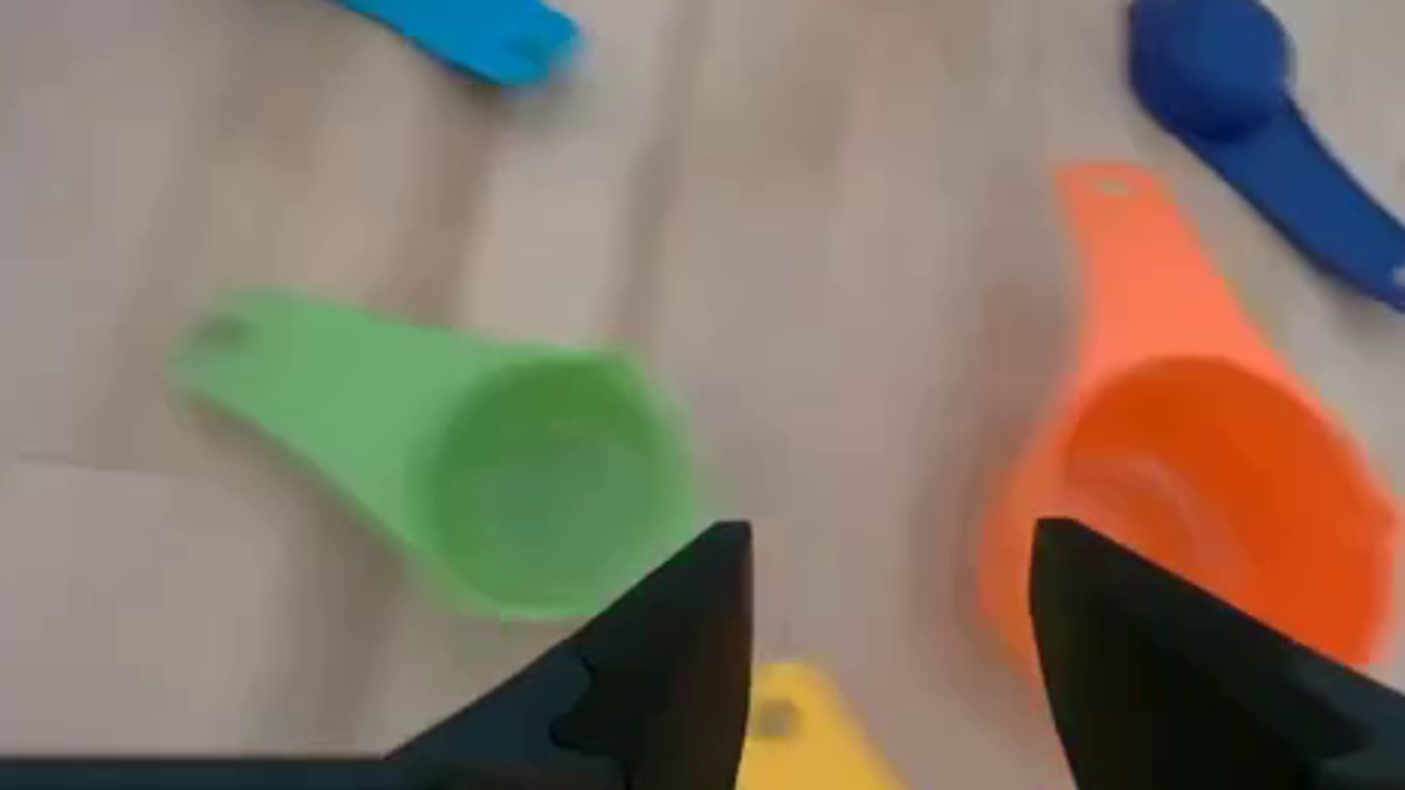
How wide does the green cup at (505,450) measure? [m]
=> about 0.050 meters
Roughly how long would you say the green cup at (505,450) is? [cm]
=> about 9.7 centimeters
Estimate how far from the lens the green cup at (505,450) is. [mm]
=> about 227 millimeters
